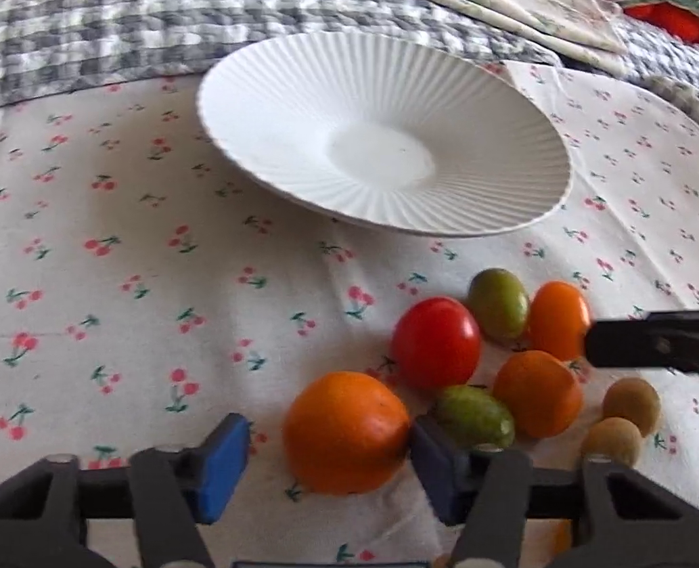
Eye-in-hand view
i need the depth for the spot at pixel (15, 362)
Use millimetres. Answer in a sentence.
The distance between the lens and the spot at pixel (15, 362) is 177 mm.

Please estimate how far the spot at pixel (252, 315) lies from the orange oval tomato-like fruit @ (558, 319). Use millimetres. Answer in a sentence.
Measured point to point, the spot at pixel (252, 315) and the orange oval tomato-like fruit @ (558, 319) are 134 mm apart.

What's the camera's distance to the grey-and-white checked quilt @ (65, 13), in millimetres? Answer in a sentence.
The grey-and-white checked quilt @ (65, 13) lies at roughly 298 mm from the camera.

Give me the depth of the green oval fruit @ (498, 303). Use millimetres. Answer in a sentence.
In this image, the depth of the green oval fruit @ (498, 303) is roughly 216 mm.

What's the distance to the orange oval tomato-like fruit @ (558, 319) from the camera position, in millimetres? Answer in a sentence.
In this image, the depth of the orange oval tomato-like fruit @ (558, 319) is roughly 209 mm.

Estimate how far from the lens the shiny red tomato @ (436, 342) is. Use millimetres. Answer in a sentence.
The distance between the lens and the shiny red tomato @ (436, 342) is 187 mm.

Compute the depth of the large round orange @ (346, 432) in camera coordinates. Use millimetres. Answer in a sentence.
Seen from the camera, the large round orange @ (346, 432) lies at a depth of 139 mm.

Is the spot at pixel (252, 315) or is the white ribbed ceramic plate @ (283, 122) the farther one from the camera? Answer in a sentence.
Measured from the camera, the farther of the spot at pixel (252, 315) and the white ribbed ceramic plate @ (283, 122) is the white ribbed ceramic plate @ (283, 122).

